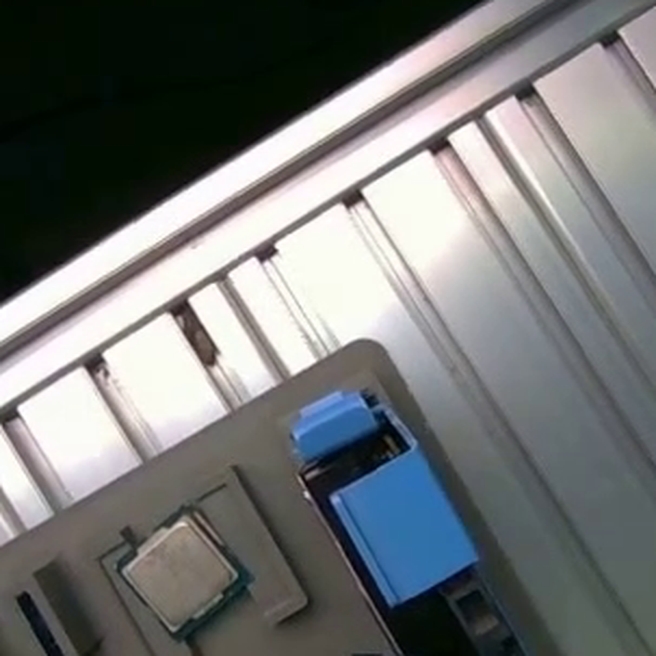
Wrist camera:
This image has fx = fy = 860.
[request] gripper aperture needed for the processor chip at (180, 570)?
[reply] 3.4 cm
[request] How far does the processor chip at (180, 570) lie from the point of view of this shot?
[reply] 31.0 cm
